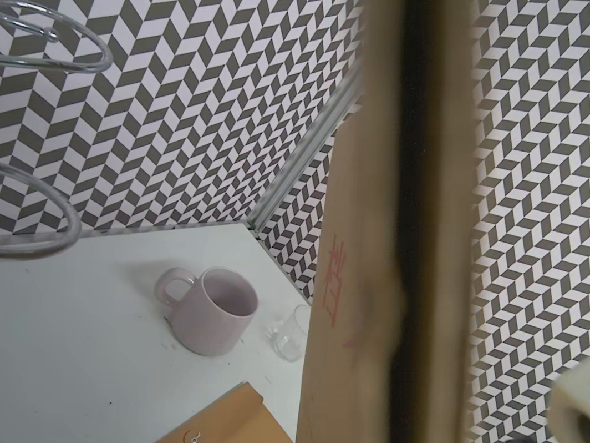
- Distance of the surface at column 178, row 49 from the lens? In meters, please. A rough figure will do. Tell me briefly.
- About 0.52 metres.
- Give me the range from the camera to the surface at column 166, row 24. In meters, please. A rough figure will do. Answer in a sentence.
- The surface at column 166, row 24 sits about 0.49 metres away.
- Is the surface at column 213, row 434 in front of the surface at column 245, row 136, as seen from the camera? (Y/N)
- Y
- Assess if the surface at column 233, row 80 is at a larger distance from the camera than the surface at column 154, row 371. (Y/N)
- Y
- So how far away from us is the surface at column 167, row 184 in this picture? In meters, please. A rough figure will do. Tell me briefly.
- Estimated at 0.67 metres.
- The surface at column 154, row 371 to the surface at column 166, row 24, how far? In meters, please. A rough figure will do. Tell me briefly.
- Just about 0.39 metres.
